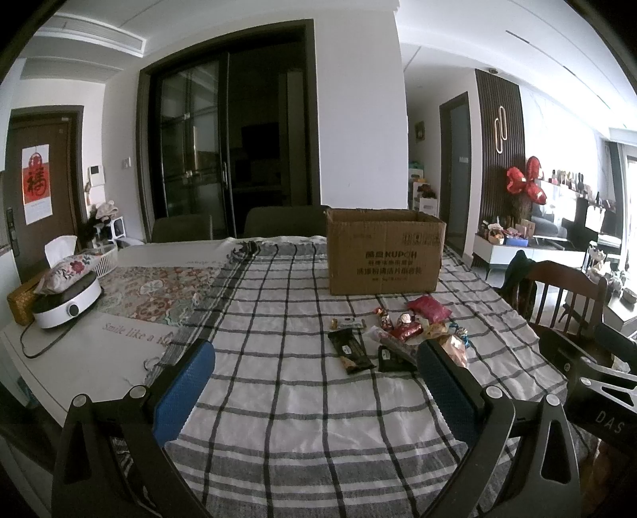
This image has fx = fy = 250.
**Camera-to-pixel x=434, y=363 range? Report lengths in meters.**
Approx. 0.088 metres.

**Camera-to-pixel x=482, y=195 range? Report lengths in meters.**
Approx. 2.093 metres.

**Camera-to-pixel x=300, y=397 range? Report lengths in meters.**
Approx. 0.261 metres.

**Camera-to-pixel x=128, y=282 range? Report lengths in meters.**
Approx. 0.577 metres.

